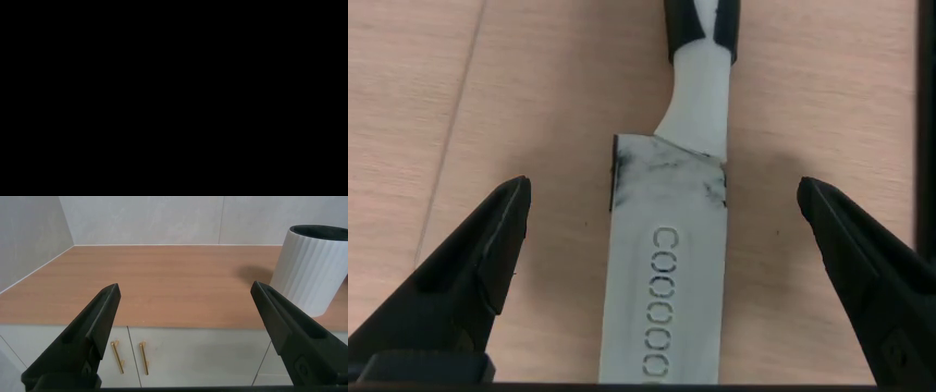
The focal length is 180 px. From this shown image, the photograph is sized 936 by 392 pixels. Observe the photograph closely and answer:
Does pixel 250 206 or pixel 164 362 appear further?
pixel 250 206

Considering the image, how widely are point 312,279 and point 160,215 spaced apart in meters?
0.71

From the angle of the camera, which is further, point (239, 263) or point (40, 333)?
point (239, 263)

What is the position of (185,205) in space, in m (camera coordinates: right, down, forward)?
(0.057, -0.431, 0.842)

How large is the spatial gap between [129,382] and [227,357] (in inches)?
15.13

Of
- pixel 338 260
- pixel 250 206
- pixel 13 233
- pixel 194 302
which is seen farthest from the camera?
pixel 250 206

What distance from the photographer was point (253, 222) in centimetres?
87.0

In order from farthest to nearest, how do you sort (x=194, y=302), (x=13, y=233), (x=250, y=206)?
1. (x=250, y=206)
2. (x=13, y=233)
3. (x=194, y=302)

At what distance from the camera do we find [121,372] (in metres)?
0.59

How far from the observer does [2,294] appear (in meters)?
0.57

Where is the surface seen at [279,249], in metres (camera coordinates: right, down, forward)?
(0.529, -0.234, 0.881)

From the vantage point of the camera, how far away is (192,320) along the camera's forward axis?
0.45 m

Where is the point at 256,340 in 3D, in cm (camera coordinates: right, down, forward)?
(22.3, 11.9, 48.0)

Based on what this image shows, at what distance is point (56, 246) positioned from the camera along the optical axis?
818mm

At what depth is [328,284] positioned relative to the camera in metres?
0.39

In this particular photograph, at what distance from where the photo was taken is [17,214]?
24.83 inches

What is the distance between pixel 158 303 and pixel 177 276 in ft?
0.58

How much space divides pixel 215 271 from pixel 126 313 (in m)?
0.37

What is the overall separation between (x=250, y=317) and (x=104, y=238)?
2.774 feet

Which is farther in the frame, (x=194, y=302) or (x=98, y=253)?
(x=98, y=253)

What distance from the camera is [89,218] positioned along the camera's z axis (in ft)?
2.94

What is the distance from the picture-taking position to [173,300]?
0.53 meters

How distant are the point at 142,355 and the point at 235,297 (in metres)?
0.33
